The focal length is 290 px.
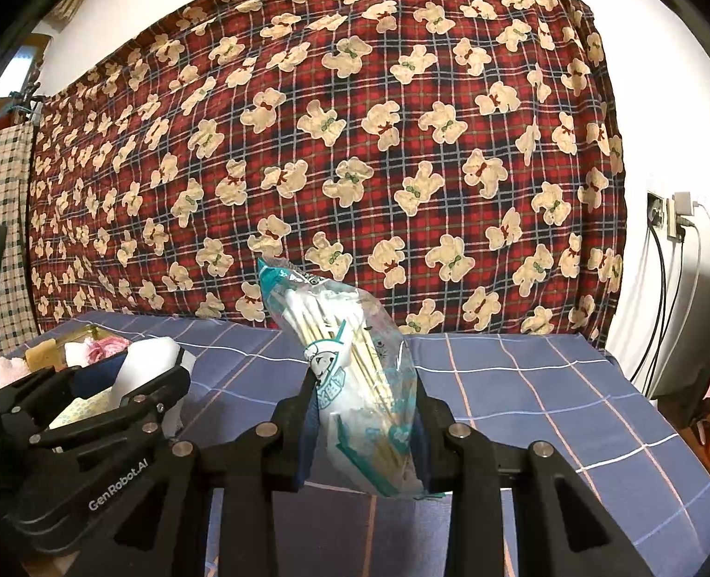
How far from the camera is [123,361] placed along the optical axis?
0.14 meters

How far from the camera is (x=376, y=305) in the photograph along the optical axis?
11.6 cm

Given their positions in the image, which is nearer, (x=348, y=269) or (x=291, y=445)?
(x=291, y=445)

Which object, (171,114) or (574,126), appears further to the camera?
(171,114)

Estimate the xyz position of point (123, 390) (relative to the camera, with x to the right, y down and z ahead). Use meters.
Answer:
(-0.141, 0.059, 0.122)

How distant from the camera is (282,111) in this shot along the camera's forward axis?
1.196 feet

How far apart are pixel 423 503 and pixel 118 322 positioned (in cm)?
65.5

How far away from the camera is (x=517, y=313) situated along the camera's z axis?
41.9 cm

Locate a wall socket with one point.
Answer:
(677,219)

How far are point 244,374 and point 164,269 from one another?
303mm

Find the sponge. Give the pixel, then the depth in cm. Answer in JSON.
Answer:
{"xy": [145, 368], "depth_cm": 13.3}

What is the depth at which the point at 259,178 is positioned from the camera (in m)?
0.40

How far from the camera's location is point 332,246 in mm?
436

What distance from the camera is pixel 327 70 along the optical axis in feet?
1.11

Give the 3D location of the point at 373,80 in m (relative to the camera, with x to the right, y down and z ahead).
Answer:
(0.027, -0.320, 0.351)

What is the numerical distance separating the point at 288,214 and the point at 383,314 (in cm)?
34.8

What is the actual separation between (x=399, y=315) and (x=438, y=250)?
0.392 feet

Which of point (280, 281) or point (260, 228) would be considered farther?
point (260, 228)

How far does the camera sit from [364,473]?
0.270 ft
